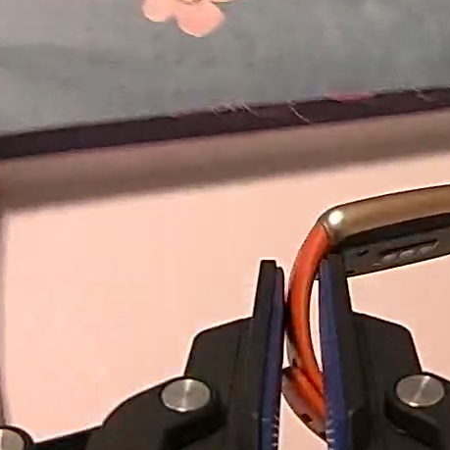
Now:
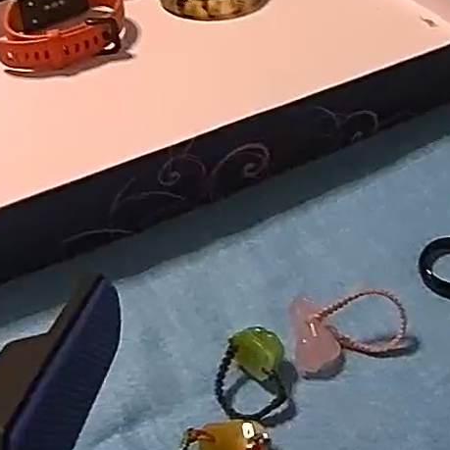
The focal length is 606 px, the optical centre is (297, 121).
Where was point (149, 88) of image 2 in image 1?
hidden
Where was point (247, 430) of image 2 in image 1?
out of view
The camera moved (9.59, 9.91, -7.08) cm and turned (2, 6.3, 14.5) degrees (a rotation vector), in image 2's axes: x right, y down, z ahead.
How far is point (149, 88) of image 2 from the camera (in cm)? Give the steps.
Match in image 1: hidden, so can't triangulate
Estimated depth: about 26.9 cm
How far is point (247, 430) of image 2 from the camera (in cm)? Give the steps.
Match in image 1: out of view, so can't triangulate
Estimated depth: about 13.8 cm
